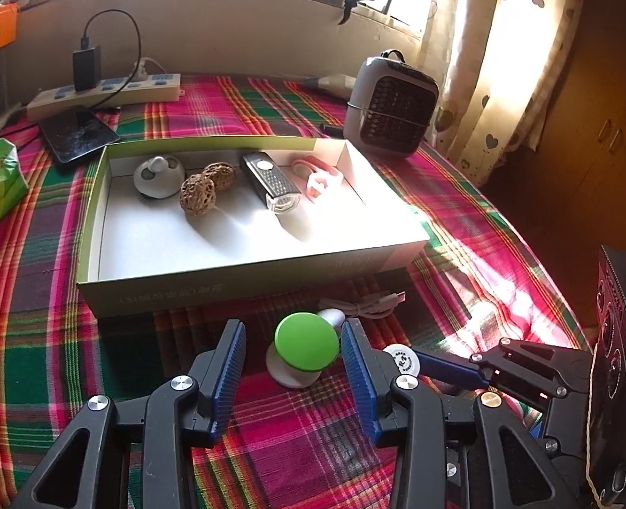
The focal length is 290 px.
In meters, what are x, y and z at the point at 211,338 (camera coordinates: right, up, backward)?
(-0.058, -0.048, -0.153)

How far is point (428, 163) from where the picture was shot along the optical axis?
42.6 cm

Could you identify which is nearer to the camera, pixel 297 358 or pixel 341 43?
pixel 297 358

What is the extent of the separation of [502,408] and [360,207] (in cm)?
23.1

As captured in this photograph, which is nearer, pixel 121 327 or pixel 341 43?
pixel 121 327

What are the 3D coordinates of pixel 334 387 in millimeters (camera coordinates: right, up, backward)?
(13, -77, -156)

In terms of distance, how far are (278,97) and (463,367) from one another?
473 millimetres

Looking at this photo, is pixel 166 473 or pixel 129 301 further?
pixel 129 301

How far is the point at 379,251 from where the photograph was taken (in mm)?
197

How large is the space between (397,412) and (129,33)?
0.615m

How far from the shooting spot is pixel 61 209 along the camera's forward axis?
0.558 feet

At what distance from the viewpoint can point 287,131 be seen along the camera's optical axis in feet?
1.125

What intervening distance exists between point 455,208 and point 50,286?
16.99 inches

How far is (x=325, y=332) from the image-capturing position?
145 millimetres

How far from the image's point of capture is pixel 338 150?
11.68 inches

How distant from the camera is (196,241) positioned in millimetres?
192

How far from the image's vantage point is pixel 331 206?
263mm

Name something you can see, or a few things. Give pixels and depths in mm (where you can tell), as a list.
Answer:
- power strip [101, 92]: 276 mm
- jar [401, 357]
- open shallow box [223, 291]: 159 mm
- small grilled heater [392, 110]: 322 mm
